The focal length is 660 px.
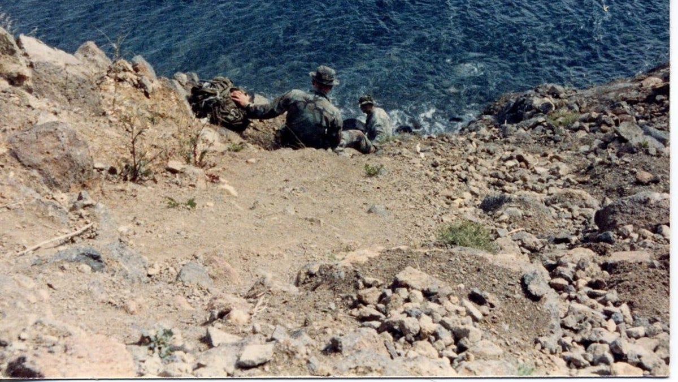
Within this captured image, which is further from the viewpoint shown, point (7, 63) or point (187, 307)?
point (7, 63)

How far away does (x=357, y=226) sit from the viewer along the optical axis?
6.73 m

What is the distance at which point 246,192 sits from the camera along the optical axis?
24.2ft

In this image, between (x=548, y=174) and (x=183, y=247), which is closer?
(x=183, y=247)

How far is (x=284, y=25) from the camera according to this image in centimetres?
1405

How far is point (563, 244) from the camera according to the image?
6.33 m

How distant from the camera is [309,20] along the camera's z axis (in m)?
14.2

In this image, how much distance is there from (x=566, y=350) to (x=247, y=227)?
129 inches

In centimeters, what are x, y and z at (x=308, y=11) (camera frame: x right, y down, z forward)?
(-68, -396, 1455)

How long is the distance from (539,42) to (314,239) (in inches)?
353

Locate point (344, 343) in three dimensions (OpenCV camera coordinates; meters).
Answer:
(0.04, 0.92, 4.00)

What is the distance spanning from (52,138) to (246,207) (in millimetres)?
2001

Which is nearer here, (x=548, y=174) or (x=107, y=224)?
(x=107, y=224)

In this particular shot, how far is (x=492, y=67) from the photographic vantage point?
13.0m

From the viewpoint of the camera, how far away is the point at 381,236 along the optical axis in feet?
21.4

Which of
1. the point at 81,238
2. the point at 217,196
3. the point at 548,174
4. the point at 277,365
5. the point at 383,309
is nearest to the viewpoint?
the point at 277,365

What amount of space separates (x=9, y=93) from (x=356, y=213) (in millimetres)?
4067

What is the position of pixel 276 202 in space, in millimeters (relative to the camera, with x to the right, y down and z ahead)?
(-681, 128, 7129)

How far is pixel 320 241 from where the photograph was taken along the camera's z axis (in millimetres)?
6301

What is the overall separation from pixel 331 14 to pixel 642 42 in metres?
6.30

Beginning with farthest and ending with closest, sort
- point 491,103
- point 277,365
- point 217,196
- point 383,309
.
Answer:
point 491,103
point 217,196
point 383,309
point 277,365

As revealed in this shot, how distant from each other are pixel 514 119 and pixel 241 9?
6641 millimetres

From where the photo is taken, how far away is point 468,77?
12.9m
